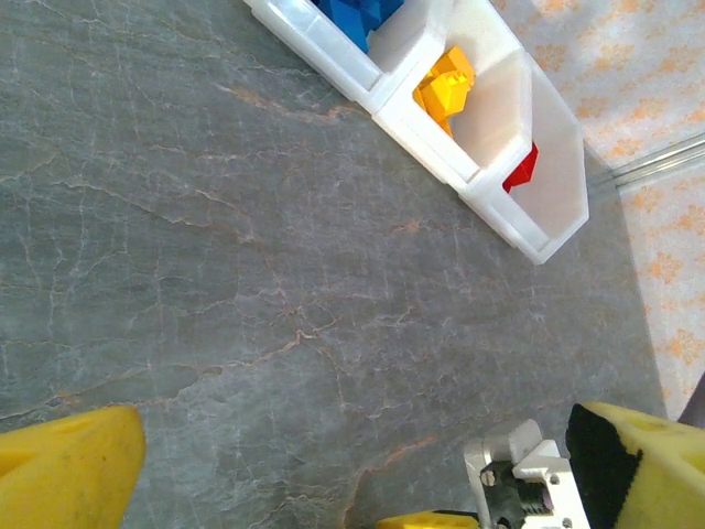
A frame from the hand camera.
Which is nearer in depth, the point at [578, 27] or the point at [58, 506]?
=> the point at [58, 506]
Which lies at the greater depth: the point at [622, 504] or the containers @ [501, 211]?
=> the containers @ [501, 211]
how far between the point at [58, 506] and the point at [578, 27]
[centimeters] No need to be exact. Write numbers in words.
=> seventy-four centimetres
